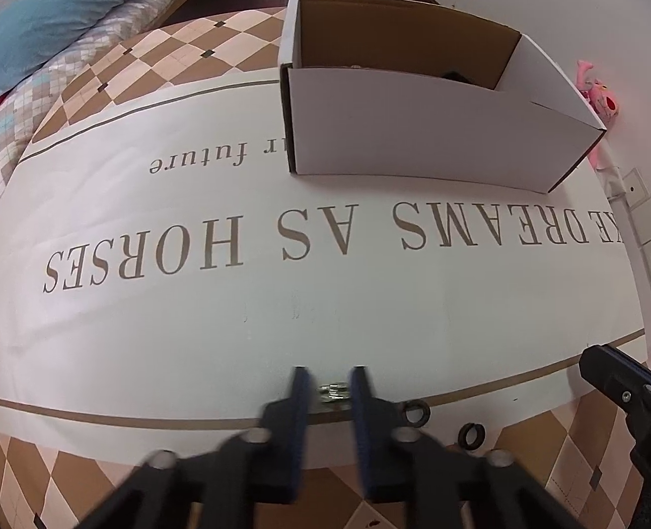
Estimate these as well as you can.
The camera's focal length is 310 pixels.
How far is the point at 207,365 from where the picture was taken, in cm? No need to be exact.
About 13 centimetres.
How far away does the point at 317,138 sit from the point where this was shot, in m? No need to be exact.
About 0.14 metres.
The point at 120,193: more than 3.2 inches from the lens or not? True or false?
True.
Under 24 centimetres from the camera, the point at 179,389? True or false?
True.
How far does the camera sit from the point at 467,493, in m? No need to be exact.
About 0.06 metres.
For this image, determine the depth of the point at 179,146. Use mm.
About 178 millimetres.
